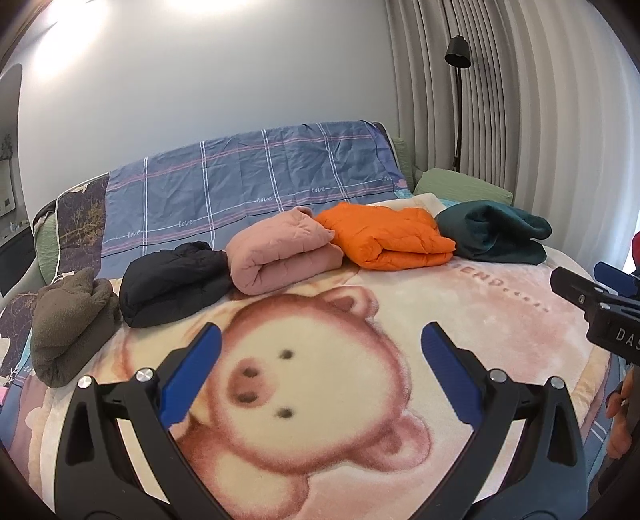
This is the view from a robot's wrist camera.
- depth reading for point (148, 300): 377 mm.
- depth reading for point (409, 305): 386 mm.
- depth reading for point (371, 162): 1257 mm.
- depth reading for point (296, 160): 1158 mm.
- depth reading for point (195, 210): 1000 mm.
- depth reading for point (364, 196): 1197 mm.
- true distance point (364, 196) to point (296, 160): 386 mm.
- depth reading for point (186, 116): 1035 mm.
